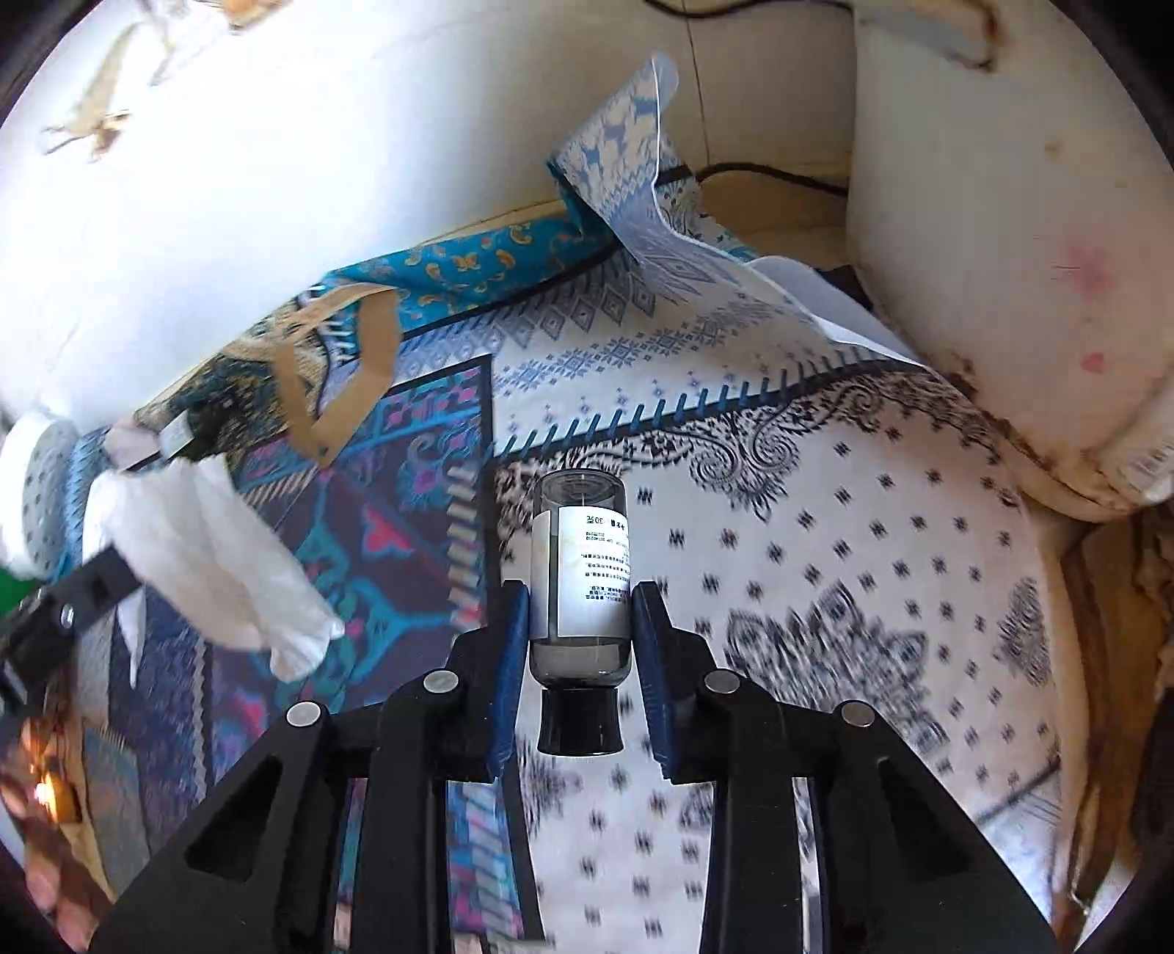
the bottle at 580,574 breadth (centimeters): 2.5
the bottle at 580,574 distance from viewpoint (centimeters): 10.9
